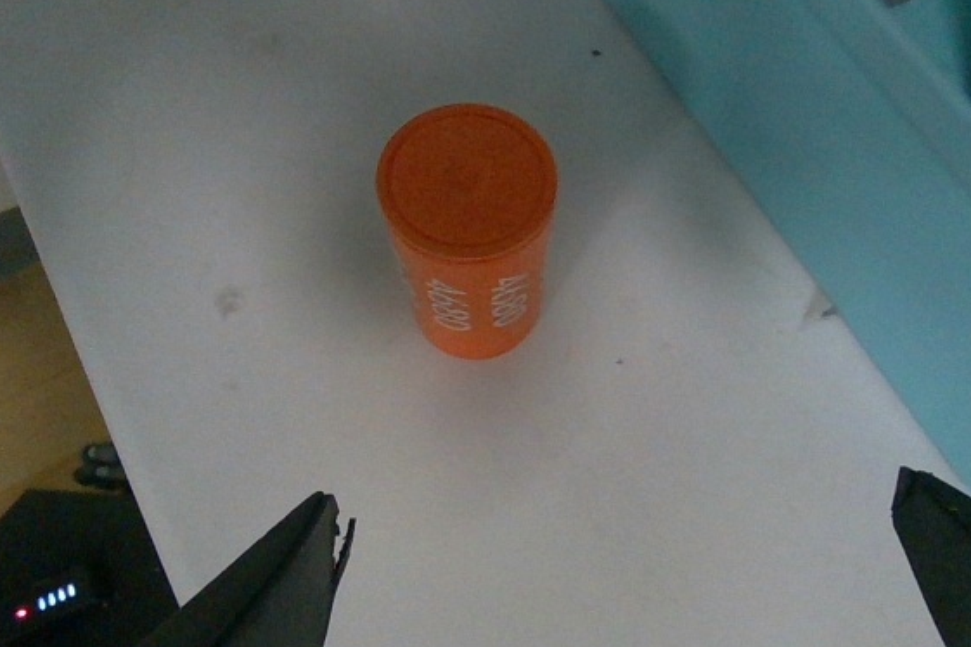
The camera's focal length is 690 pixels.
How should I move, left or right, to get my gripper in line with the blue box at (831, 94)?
right
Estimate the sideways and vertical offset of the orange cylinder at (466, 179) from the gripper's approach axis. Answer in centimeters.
left: 2.5 cm, up: 2.0 cm
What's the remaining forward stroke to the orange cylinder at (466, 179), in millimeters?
approximately 90 mm
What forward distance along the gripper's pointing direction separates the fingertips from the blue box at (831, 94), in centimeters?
approximately 12.8 cm
